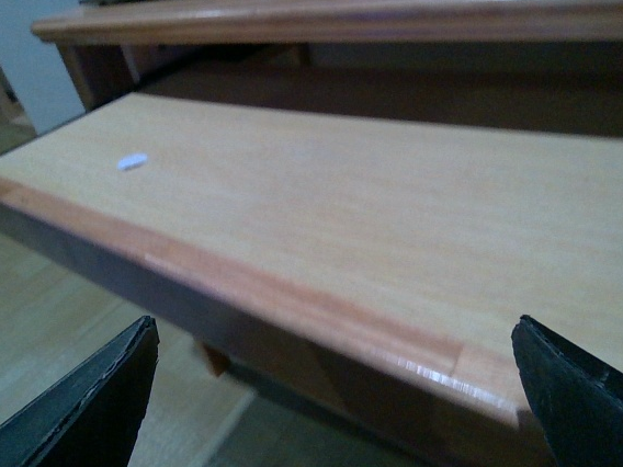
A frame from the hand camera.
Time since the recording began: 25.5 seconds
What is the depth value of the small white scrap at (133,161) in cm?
34.8 cm.
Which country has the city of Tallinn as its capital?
Tallinn is the capital of Estonia.
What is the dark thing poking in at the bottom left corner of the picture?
A black gripper finger
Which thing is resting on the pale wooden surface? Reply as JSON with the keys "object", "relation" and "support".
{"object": "small white piece", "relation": "on", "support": "pale wooden surface"}
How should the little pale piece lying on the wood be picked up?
Pinch it gently by its edges
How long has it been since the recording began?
It has been 25.5 seconds since the recording began.
